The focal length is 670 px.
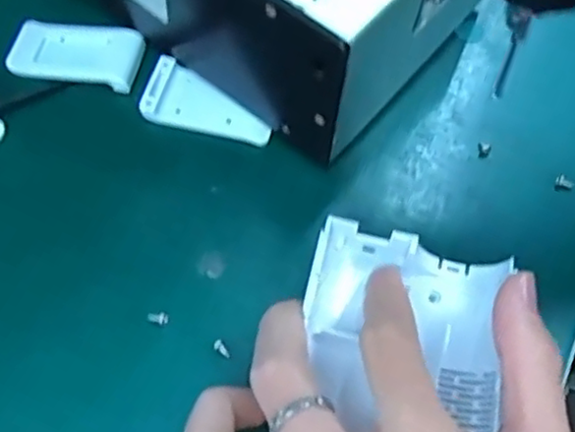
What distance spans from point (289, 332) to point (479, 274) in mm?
77

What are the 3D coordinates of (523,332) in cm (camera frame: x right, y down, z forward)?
(7.3, 3.6, 20.6)

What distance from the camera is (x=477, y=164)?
28.3 cm

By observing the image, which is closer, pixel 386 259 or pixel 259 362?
pixel 259 362

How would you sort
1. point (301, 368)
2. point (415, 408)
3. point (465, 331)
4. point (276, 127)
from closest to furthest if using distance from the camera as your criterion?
1. point (415, 408)
2. point (301, 368)
3. point (465, 331)
4. point (276, 127)

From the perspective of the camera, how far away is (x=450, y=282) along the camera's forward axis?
0.798 feet

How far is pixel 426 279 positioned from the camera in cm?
24.4

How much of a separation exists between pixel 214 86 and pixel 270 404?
0.481 feet

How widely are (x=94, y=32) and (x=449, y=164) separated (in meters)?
0.166

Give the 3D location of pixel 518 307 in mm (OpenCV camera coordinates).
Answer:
(73, 29, 211)

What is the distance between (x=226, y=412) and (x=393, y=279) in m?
0.070

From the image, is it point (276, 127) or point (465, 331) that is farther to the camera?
point (276, 127)

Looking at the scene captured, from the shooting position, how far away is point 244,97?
0.283 meters

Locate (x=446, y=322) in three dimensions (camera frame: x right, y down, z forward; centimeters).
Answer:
(5.7, 3.8, 23.7)

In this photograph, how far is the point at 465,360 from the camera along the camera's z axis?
22.9 cm

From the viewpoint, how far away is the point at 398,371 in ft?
0.615

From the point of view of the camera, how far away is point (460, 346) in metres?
0.232

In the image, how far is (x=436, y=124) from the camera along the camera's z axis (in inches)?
11.36

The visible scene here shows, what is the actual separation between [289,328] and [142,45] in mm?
149

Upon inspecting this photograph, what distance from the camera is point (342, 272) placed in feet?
0.790

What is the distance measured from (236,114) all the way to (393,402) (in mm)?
147

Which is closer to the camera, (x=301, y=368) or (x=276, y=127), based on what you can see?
(x=301, y=368)

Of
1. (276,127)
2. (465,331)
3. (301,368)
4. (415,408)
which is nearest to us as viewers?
(415,408)
